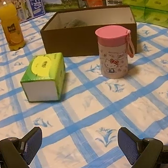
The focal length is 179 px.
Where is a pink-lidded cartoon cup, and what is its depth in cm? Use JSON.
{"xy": [112, 51], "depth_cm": 47.6}
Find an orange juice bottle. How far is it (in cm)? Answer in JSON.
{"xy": [11, 30], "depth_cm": 75.6}
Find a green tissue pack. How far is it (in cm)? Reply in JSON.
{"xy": [45, 75], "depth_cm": 45.5}
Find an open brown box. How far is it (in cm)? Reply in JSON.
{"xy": [89, 34], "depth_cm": 59.0}
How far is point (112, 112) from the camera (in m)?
0.432
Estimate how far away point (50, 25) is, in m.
0.713
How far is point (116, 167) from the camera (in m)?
0.314
